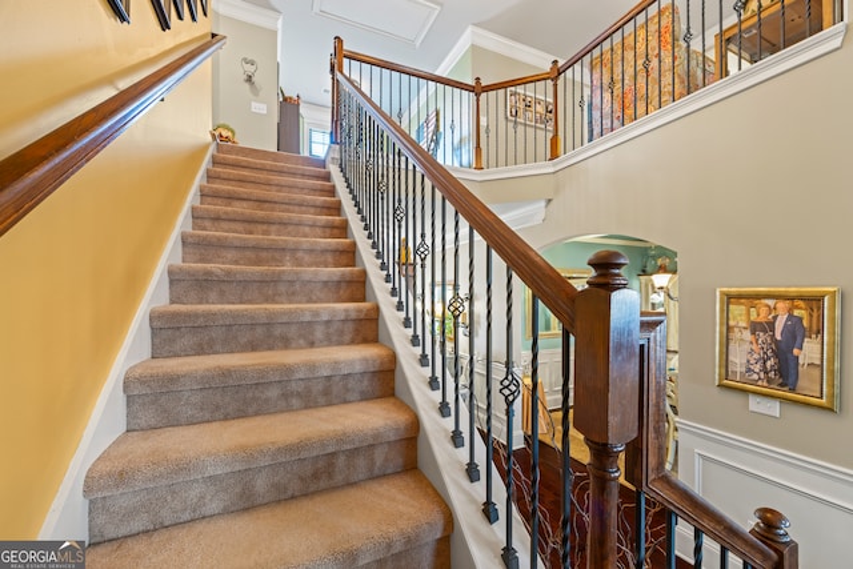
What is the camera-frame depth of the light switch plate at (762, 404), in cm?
198.7
